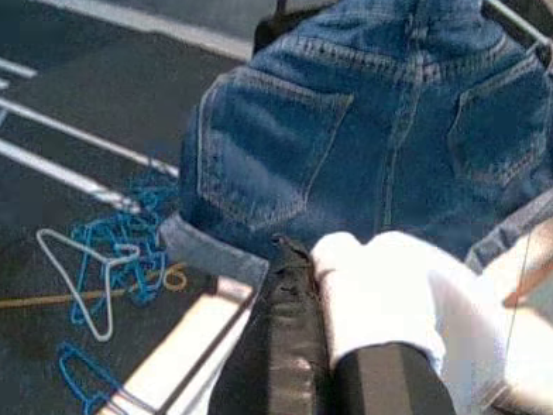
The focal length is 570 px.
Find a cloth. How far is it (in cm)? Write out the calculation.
Location: (397, 113)
Edge pixels: (203, 268), (528, 54)
Apparent size = sqrt((528 - 203)^2 + (268 - 54)^2) = 389 px
Real size: about 36.7 cm
Distance from the camera = focal length * real size / apparent size = 570 * 36.7 / 389 = 53.8 cm
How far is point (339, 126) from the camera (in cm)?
50.3
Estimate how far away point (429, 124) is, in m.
0.53
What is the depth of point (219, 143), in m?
0.47
